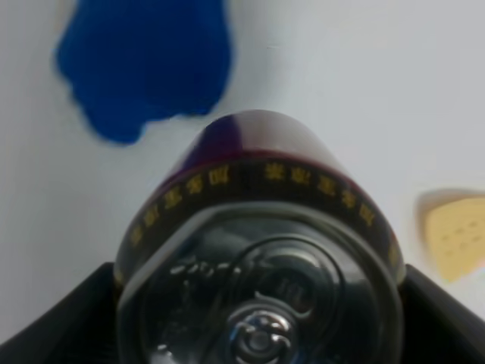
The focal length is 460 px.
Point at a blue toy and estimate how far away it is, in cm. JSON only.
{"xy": [143, 61], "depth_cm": 24.9}
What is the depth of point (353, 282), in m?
0.085
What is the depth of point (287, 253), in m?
0.084
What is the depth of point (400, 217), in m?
0.291
